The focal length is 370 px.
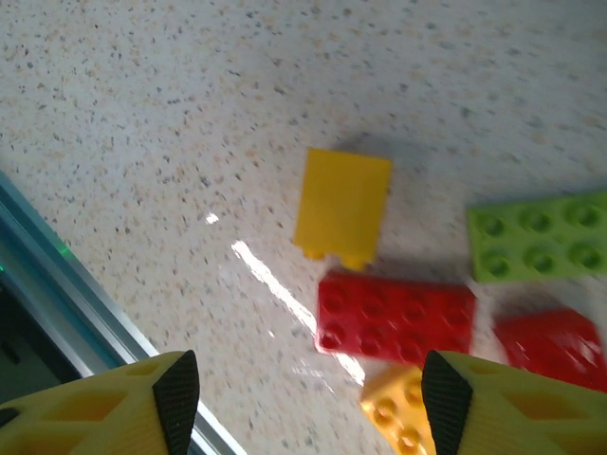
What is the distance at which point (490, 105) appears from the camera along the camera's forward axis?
0.151m

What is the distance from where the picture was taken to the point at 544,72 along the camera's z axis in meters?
0.145

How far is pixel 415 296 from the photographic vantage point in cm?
14.7

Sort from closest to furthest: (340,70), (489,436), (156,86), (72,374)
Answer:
1. (489,436)
2. (340,70)
3. (156,86)
4. (72,374)

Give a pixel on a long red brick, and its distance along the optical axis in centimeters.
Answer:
(394, 318), 14.9 centimeters

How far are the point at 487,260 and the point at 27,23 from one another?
0.258m

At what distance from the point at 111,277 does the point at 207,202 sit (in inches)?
2.85

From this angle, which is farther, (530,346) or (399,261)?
(399,261)

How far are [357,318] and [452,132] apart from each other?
8.7 cm

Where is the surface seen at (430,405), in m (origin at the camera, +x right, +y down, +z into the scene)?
(0.030, 0.042, 0.089)

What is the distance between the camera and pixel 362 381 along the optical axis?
0.176 metres

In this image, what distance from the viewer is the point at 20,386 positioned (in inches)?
8.63

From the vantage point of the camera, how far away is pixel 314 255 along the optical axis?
0.480ft

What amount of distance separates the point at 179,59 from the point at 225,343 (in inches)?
5.66

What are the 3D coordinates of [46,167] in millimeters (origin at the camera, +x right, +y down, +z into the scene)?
(-144, -36, 205)

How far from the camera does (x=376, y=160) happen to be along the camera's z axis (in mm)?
134

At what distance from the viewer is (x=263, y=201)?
7.00 inches

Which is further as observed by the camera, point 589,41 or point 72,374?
point 72,374

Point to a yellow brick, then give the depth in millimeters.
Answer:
(341, 204), 138 millimeters
